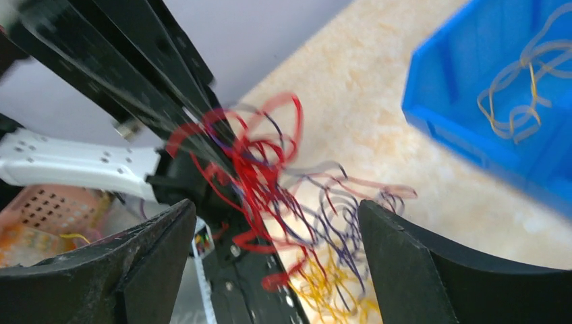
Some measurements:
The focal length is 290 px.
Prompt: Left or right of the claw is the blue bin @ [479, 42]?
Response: right

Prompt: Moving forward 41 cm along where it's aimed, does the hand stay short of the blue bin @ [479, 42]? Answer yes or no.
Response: no

